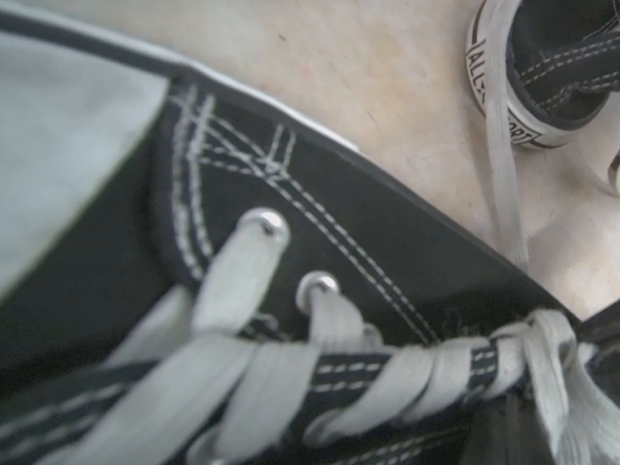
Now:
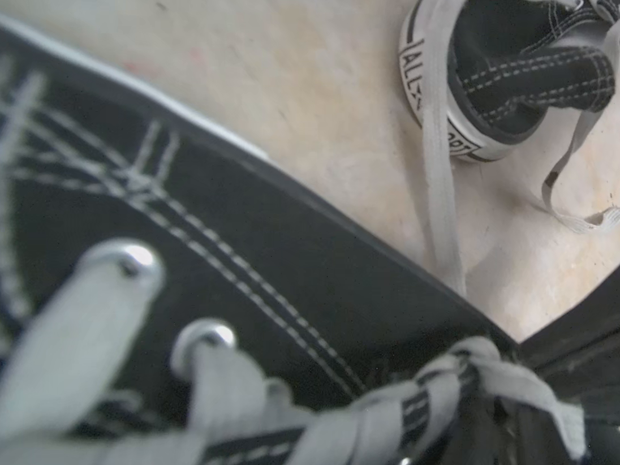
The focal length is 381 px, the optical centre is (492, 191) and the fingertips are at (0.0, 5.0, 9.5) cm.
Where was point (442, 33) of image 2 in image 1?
[501, 31]
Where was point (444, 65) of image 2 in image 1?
[503, 61]
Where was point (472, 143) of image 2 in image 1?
[533, 131]
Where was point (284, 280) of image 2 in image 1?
[372, 246]
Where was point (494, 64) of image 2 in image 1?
[548, 56]
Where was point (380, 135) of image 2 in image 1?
[451, 128]
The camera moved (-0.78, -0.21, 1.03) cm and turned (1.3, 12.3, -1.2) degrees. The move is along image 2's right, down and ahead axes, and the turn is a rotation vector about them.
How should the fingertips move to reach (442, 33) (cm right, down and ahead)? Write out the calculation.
Match in image 1: (501, 31)
Lens distortion: small
With the camera's turn undone = (501, 31) rotated by (-1.3, -12.3, 1.2) degrees = (422, 38)
Parallax in x = 422 - 442 = -20 px
Pixels from centre = 422 - 492 = -70 px
Depth = (focal length * move right - pixels from centre * move ahead) / parallax = (381 * (-0.78) - (-70) * 1.03) / (-20) = (-297.18 - (-72.1)) / (-20) = -225.08 / (-20) = 11.3 cm
Right of the camera ~ -1.5 cm
Down from the camera ~ -4.4 cm
Offset = (right, down, depth) - fingertips = (-1.5, -4.4, 11.3) - (0.0, 5.0, 9.5) = (-1.5, -9.4, 1.8) cm
Would closing now pinch that exact spot? no
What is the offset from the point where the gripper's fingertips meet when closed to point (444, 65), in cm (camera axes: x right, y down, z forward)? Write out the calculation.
Match in image 1: (503, 61)
Lens distortion: small
With the camera's turn undone = (503, 61) rotated by (-1.3, -12.3, 1.2) degrees = (423, 68)
Parallax in x = 423 - 444 = -21 px
Pixels from centre = 423 - 492 = -69 px
Depth = (focal length * move right - pixels from centre * move ahead) / parallax = (381 * (-0.78) - (-69) * 1.03) / (-21) = (-297.18 - (-71.07)) / (-21) = -226.11 / (-21) = 10.8 cm
Right of the camera ~ -1.4 cm
Down from the camera ~ -3.4 cm
Offset = (right, down, depth) - fingertips = (-1.4, -3.4, 10.8) - (0.0, 5.0, 9.5) = (-1.4, -8.4, 1.3) cm
Would closing now pinch that exact spot? no
